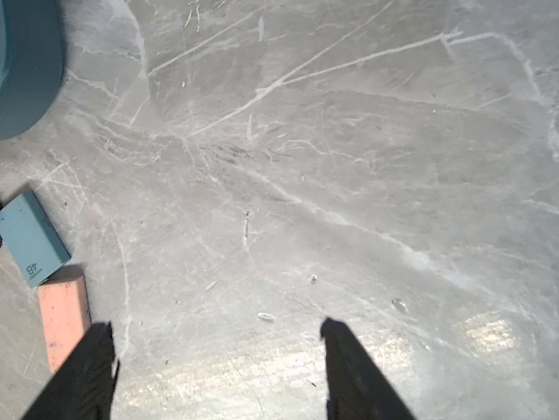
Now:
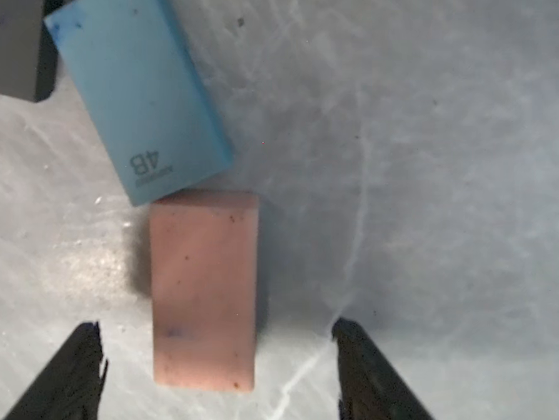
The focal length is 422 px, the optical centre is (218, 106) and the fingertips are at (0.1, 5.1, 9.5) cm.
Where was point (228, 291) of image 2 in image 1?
[70, 319]
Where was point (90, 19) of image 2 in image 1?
[7, 215]
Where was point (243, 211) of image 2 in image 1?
[70, 282]
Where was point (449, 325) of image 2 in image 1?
[173, 323]
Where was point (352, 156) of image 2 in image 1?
[117, 251]
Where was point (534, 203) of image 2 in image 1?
[190, 258]
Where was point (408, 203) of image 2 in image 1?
[143, 268]
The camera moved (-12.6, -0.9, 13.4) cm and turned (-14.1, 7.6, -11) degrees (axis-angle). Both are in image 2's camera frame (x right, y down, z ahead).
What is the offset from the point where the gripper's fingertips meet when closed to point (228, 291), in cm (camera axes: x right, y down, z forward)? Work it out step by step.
In image 1: (70, 319)
Lens distortion: small
Corrected for the turn = (70, 319) rotated by (14.1, -7.6, 11) degrees = (-9, 174)
Disparity in x = -9 − 228 = -237 px
Pixels from centre = -9 − 218 = -227 px
Depth = (focal length × move right − pixels from centre × move ahead) / disparity = (422 × (-12.6) − (-227) × 13.4) / (-237) = (-5317.2 − (-3041.8)) / (-237) = -2275.4 / (-237) = 9.6 cm
Right of the camera ≈ 0.2 cm
Down from the camera ≈ 3.9 cm
From the fingertips = (right, down, depth) − fingertips = (0.2, 3.9, 9.6) − (0.1, 5.1, 9.5) = (0.1, -1.2, 0.1) cm
Would the fingertips close on that exact spot? maybe
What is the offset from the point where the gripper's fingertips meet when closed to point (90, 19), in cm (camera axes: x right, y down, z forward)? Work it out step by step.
In image 1: (7, 215)
Lens distortion: small
Corrected for the turn = (7, 215) rotated by (14.1, -7.6, 11) degrees = (-71, 64)
Disparity in x = -71 − 90 = -161 px
Pixels from centre = -71 − 218 = -289 px
Depth = (focal length × move right − pixels from centre × move ahead) / disparity = (422 × (-12.6) − (-289) × 13.4) / (-161) = (-5317.2 − (-3872.6)) / (-161) = -1444.6 / (-161) = 9.0 cm
Right of the camera ≈ -2.7 cm
Down from the camera ≈ -1.7 cm
From the fingertips = (right, down, depth) − fingertips = (-2.7, -1.7, 9.0) − (0.1, 5.1, 9.5) = (-2.8, -6.8, -0.5) cm
Would the fingertips close on that exact spot? no
